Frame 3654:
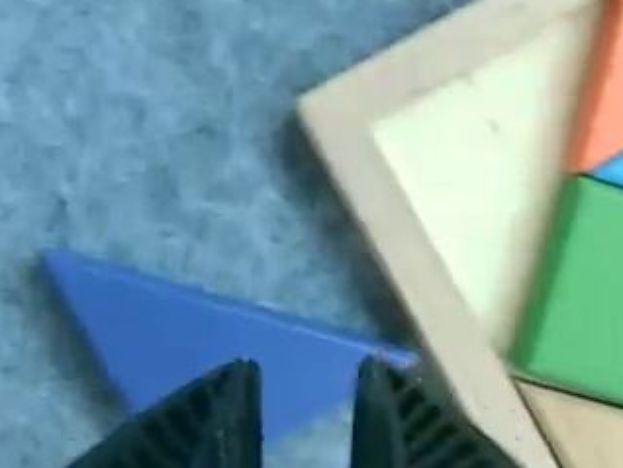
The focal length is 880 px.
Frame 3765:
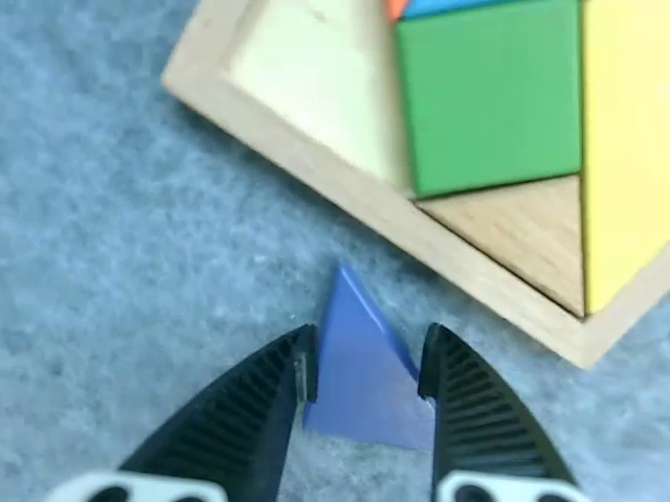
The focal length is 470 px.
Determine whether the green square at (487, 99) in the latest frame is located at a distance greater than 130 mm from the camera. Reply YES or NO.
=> NO
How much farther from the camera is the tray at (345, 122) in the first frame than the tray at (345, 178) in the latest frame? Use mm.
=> 44
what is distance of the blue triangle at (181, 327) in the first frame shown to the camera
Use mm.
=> 150
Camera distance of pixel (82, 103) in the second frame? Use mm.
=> 108
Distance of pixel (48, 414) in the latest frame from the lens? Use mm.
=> 137
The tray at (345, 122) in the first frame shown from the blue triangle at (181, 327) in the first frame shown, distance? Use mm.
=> 44
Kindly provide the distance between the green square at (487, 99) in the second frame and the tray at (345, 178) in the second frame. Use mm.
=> 33
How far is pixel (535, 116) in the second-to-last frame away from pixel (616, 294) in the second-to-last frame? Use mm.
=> 34
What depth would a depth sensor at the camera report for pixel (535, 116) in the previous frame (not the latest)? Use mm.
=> 156
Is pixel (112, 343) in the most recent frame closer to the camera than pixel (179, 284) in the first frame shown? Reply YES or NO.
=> YES
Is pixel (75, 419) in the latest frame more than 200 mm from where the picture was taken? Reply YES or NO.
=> NO
